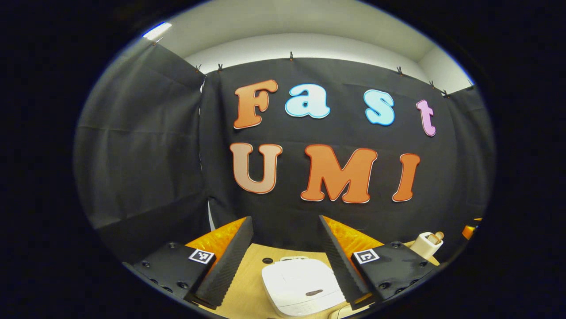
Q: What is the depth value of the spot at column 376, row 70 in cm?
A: 55.0cm
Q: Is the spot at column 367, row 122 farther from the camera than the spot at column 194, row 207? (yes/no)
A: no
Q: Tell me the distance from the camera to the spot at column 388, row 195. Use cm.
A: 57.9cm
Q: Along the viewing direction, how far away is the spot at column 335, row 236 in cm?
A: 10.0cm
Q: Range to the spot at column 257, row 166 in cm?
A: 74.6cm
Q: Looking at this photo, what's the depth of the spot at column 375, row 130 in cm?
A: 58.5cm
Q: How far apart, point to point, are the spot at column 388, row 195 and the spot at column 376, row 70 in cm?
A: 84.2cm
